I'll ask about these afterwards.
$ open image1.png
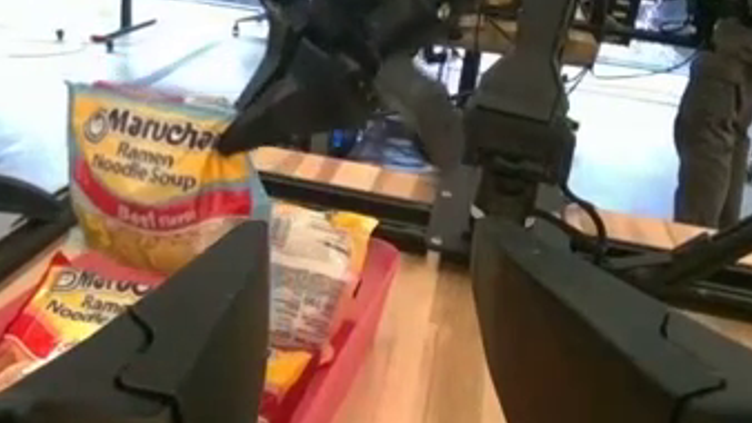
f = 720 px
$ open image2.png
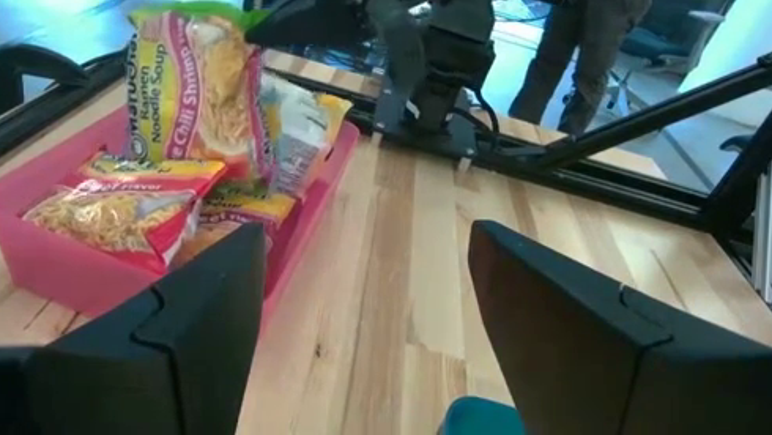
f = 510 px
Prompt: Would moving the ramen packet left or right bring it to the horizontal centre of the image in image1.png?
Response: Right

